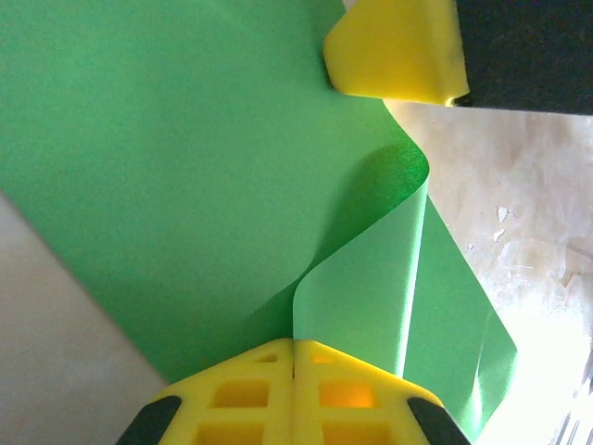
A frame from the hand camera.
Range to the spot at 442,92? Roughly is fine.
3 in
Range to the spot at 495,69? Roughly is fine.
3 in
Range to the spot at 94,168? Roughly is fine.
3 in
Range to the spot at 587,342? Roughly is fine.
10 in
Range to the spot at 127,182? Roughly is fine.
3 in
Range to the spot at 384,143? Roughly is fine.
5 in
